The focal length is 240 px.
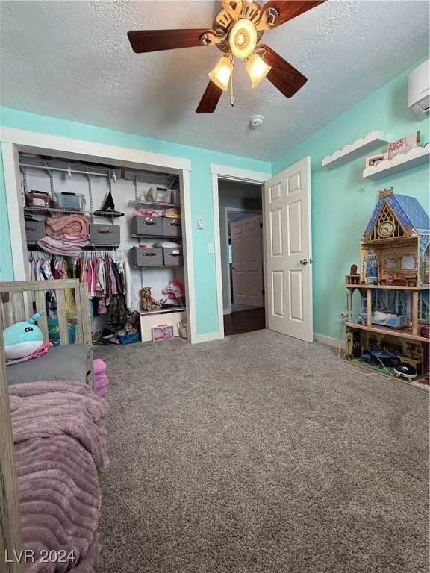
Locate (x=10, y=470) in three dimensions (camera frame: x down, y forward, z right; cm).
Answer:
(26, 33, -29)

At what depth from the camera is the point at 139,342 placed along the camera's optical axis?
286 cm

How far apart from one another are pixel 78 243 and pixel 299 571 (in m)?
2.90

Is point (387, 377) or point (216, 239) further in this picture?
point (216, 239)

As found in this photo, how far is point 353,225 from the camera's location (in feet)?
7.11

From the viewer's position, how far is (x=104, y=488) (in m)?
0.89

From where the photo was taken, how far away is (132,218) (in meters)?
3.05

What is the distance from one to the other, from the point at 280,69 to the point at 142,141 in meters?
1.58

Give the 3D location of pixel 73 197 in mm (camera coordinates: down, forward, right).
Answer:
(-1005, 2654, -1593)

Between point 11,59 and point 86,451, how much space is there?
233cm

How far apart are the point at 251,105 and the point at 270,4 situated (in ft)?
3.15

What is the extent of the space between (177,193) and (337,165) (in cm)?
181

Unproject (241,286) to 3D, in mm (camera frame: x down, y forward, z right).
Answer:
(-9, 5457, 614)

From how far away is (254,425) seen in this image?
1.22 m

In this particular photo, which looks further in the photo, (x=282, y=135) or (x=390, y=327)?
(x=282, y=135)

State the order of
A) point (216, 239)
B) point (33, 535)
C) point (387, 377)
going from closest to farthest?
point (33, 535) < point (387, 377) < point (216, 239)

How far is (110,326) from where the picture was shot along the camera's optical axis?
3076mm

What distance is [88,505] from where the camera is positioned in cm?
58

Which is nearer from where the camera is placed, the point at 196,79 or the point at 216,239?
the point at 196,79

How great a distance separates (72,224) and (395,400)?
320cm

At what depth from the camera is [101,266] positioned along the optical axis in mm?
2752

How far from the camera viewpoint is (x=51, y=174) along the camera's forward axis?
2.74 m

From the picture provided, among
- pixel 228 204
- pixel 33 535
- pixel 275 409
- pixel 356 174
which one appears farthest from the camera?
pixel 228 204
